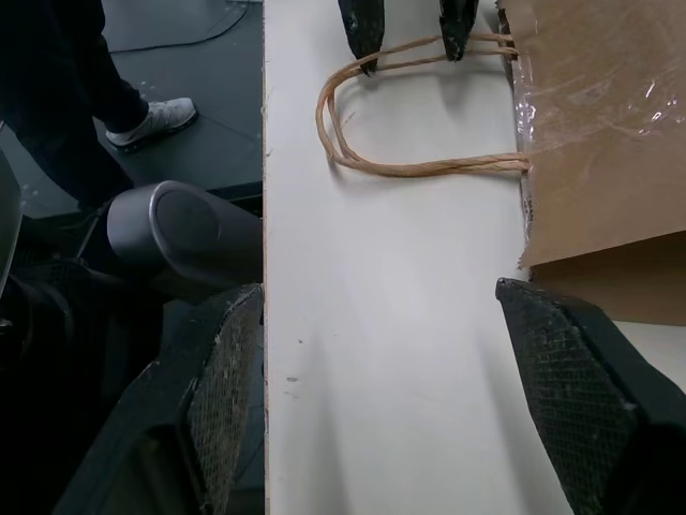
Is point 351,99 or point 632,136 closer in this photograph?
point 632,136

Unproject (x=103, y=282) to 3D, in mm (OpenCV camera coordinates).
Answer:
(-171, 18, 306)

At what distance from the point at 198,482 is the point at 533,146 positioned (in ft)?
0.583

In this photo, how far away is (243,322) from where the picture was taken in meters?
0.087

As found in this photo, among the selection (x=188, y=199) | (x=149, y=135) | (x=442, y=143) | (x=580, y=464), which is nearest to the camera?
(x=580, y=464)

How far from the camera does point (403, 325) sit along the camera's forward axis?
0.509 ft

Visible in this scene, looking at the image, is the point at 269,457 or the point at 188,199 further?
the point at 188,199

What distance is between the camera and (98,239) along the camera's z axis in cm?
32.9

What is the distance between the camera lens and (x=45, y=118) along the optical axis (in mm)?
833

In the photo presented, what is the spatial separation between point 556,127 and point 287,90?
0.129m

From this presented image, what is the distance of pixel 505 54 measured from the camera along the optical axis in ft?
0.689

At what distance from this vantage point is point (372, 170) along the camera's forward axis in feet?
0.615

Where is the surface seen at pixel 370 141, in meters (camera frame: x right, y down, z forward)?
(0.015, -0.054, 0.196)

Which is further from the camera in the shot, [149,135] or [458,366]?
[149,135]

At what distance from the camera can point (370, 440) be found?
5.40 inches

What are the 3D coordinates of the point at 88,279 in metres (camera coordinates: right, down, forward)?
(-0.175, 0.015, 0.293)

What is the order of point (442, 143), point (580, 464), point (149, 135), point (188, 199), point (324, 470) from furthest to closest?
point (149, 135) → point (188, 199) → point (442, 143) → point (324, 470) → point (580, 464)

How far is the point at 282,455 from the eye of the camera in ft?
0.461

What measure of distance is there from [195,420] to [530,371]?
0.214 ft

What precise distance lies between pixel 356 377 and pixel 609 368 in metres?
0.094

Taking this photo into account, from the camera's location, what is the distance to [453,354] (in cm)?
14.8

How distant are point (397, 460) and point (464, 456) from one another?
0.069ft

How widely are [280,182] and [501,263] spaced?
101mm
